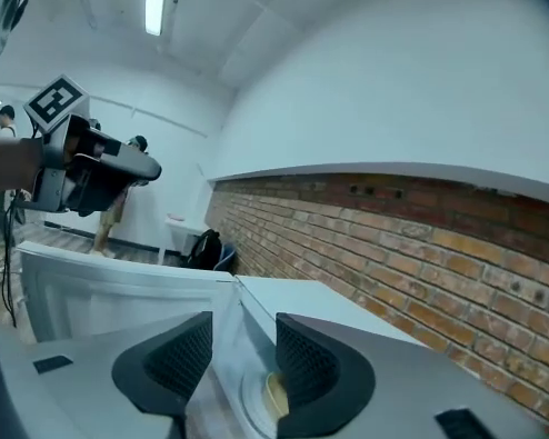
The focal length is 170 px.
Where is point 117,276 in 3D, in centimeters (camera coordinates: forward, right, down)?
(16.3, -21.3, 7.7)

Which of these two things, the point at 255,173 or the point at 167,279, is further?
the point at 255,173

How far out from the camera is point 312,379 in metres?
0.066

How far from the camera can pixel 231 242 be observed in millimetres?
1550

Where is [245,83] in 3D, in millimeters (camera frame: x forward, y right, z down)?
(2355, -417, -2259)

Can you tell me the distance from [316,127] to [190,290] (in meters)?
0.893

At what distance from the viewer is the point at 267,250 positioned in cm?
109.0

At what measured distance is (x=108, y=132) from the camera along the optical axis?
1.607m

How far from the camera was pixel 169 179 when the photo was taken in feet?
7.497

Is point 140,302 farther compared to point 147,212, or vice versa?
point 147,212

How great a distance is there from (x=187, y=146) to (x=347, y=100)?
97.78 inches

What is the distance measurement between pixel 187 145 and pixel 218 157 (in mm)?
640

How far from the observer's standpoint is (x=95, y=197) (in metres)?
0.140

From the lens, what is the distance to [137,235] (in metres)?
2.095

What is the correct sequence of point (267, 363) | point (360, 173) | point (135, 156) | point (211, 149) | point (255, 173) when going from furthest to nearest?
1. point (211, 149)
2. point (255, 173)
3. point (360, 173)
4. point (267, 363)
5. point (135, 156)

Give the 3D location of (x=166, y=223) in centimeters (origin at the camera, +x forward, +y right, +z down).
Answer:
(166.6, -122.2, 4.0)

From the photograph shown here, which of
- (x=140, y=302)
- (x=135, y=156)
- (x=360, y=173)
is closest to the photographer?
(x=135, y=156)

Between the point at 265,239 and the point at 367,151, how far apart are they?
0.805 meters

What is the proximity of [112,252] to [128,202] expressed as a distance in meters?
0.793

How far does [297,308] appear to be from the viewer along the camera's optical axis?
253mm

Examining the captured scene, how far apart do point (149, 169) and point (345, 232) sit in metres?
0.720

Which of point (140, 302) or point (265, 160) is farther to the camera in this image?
point (265, 160)

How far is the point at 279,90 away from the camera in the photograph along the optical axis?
126.5cm
